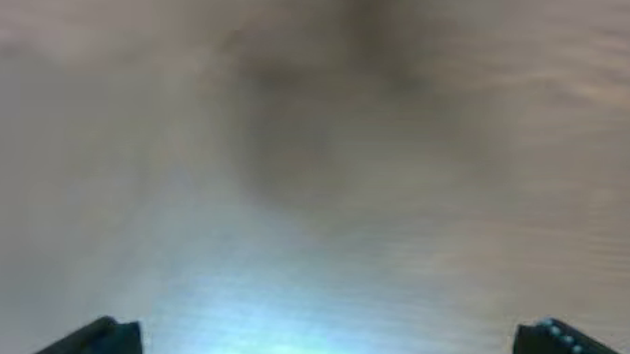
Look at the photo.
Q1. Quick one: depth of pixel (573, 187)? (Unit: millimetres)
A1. 259 millimetres.

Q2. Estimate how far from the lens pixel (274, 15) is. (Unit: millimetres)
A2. 259 millimetres.

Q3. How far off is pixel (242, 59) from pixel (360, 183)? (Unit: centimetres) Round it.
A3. 10 centimetres.

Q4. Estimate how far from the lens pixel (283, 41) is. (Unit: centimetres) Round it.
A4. 26 centimetres.

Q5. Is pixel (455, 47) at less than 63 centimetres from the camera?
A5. Yes.

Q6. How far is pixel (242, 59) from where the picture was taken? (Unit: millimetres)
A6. 257 millimetres.

